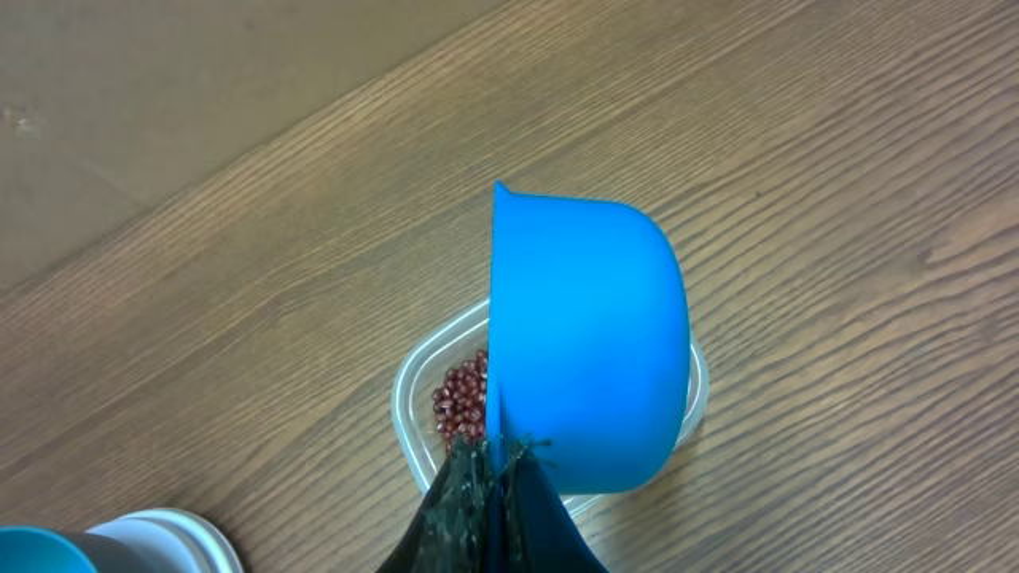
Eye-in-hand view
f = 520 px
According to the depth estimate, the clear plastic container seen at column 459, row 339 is 29.7 centimeters from the camera.
